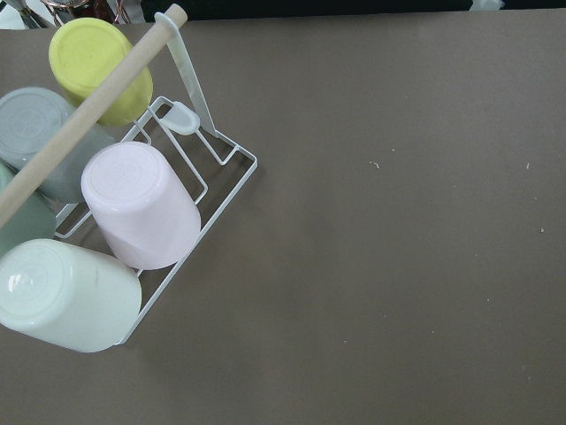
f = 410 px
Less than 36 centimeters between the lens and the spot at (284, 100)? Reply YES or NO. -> NO.
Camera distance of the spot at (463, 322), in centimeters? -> 40.1 centimeters.
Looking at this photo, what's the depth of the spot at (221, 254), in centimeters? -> 41.4 centimeters.
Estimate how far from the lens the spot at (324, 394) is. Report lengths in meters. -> 0.382 meters.
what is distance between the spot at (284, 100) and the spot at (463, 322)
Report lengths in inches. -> 11.7 inches.
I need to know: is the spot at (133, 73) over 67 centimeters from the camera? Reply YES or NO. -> NO.
